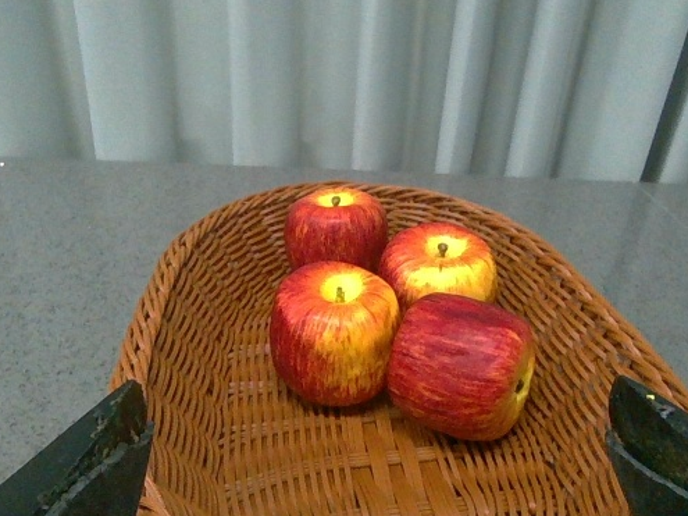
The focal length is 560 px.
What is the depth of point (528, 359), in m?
0.252
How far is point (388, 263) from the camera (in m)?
0.324
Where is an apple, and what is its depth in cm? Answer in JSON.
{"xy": [463, 352], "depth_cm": 24.3}
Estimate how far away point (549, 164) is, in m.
0.658
